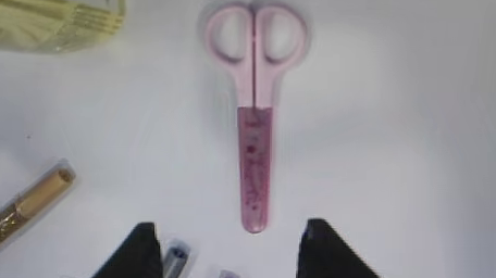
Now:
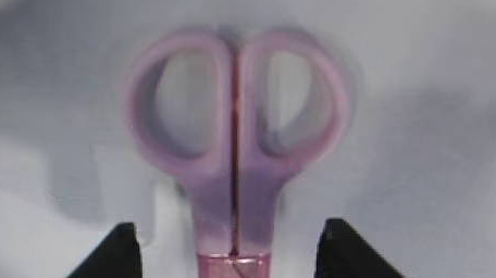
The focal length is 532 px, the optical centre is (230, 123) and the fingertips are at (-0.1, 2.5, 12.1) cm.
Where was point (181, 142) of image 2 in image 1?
[229, 54]
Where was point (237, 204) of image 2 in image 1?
[255, 83]
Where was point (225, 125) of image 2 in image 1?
[249, 47]
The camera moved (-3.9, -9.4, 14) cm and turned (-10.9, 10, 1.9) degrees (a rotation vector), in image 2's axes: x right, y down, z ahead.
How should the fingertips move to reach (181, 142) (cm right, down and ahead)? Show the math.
Match in image 1: (229, 54)
Lens distortion: small
With the camera's turn undone = (229, 54) rotated by (10.9, -10, -1.9) degrees = (129, -53)
Disparity in y = -53 - 142 = -195 px
Pixels from centre = -53 - 123 = -176 px
Depth = (focal length · move down - pixels from centre · move ahead) / disparity = (532 · (-9.4) - (-176) · 14) / (-195) = (-5000.8 - (-2464)) / (-195) = -2536.8 / (-195) = 13.0 cm
Right of the camera = (x - centre x) · depth / focal length = (181 - 230) · 13.0 / 532 = -1.2 cm
Down from the camera = (y - centre y) · depth / focal length = (142 - 123) · 13.0 / 532 = 0.5 cm
From the fingertips = (right, down, depth) - fingertips = (-1.2, 0.5, 13.0) - (-0.1, 2.5, 12.1) = (-1.1, -2.0, 0.9) cm
Between the fingers? no
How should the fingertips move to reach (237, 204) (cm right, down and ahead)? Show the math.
Match in image 1: (255, 83)
Lens distortion: small
With the camera's turn undone = (255, 83) rotated by (10.9, -10, -1.9) degrees = (158, -22)
Disparity in y = -22 - 204 = -226 px
Pixels from centre = -22 - 123 = -145 px
Depth = (focal length · move down - pixels from centre · move ahead) / disparity = (532 · (-9.4) - (-145) · 14) / (-226) = (-5000.8 - (-2030)) / (-226) = -2970.8 / (-226) = 13.1 cm
Right of the camera = (x - centre x) · depth / focal length = (237 - 230) · 13.1 / 532 = 0.2 cm
Down from the camera = (y - centre y) · depth / focal length = (204 - 123) · 13.1 / 532 = 2.0 cm
From the fingertips = (right, down, depth) - fingertips = (0.2, 2.0, 13.1) - (-0.1, 2.5, 12.1) = (0.3, -0.5, 1.0) cm
Between the fingers? maybe
